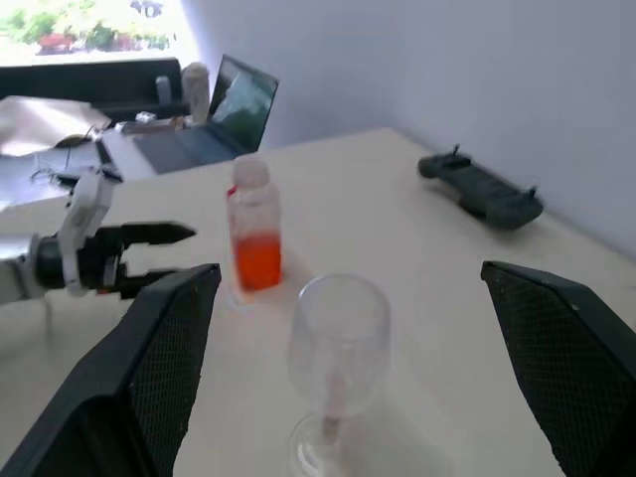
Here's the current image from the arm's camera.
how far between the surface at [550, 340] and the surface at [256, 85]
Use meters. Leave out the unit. 1.068
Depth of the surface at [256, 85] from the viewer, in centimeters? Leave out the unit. 103.5
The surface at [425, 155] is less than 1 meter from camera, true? Yes
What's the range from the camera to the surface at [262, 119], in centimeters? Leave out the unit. 102.4
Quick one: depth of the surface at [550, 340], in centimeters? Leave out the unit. 7.6
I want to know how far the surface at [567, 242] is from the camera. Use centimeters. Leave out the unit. 58.1
